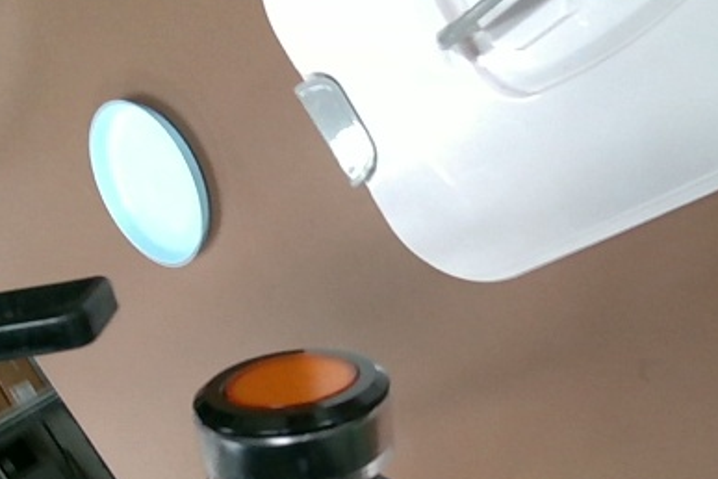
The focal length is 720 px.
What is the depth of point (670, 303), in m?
0.496
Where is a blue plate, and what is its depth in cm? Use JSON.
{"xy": [149, 175], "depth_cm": 79.4}
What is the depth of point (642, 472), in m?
0.577
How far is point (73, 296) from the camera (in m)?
0.258
